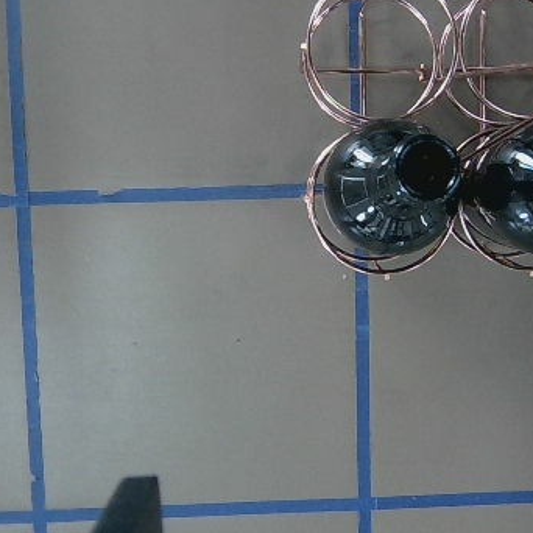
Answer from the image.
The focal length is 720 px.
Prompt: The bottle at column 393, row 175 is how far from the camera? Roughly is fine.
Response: 276 millimeters

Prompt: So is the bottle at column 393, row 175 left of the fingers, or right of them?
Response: right

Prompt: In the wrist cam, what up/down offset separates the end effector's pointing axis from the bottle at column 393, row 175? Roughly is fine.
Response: up by 65 millimeters

